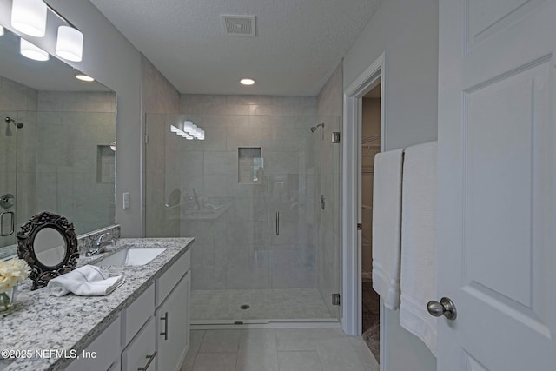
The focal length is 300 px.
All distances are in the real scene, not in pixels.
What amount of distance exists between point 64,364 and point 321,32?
234 centimetres

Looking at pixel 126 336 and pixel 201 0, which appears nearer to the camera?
pixel 126 336

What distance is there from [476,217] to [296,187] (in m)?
2.50

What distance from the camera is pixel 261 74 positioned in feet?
9.97

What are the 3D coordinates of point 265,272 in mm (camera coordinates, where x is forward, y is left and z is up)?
(3330, 142, -979)

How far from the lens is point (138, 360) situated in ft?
4.34

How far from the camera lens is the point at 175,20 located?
2.04 m

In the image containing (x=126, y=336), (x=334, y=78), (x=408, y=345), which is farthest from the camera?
(x=334, y=78)

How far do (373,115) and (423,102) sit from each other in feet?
8.99

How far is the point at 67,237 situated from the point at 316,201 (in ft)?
7.72

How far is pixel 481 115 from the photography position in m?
0.80

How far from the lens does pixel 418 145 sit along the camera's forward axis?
4.31ft

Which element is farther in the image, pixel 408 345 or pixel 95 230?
pixel 95 230

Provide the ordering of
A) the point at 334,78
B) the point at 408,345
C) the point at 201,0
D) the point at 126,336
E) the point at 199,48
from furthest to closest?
the point at 334,78
the point at 199,48
the point at 201,0
the point at 408,345
the point at 126,336

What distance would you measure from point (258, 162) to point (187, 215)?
38.4 inches

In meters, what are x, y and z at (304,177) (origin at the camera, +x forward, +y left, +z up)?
(3.28, -0.29, 0.09)

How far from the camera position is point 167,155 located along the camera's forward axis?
3.07 metres

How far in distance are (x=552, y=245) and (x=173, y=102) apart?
3.53 m

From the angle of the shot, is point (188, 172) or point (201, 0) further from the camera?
point (188, 172)

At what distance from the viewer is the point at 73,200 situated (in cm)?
174

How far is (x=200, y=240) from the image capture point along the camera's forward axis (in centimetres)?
334

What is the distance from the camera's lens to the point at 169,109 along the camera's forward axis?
3332 millimetres

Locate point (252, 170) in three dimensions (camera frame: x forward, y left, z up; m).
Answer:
(3.29, 0.29, 0.16)
